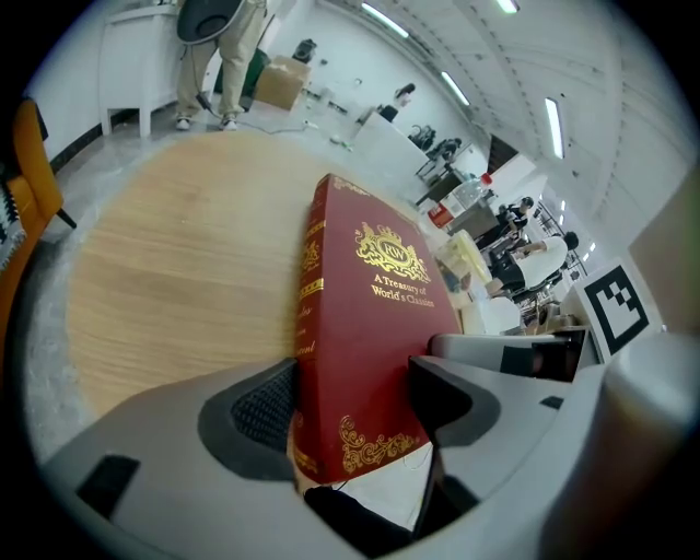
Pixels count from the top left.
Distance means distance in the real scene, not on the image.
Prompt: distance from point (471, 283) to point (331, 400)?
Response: A string stretched from point (471, 283) to point (331, 400) would measure 40 cm.

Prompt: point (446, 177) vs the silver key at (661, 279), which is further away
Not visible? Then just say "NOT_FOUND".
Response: NOT_FOUND

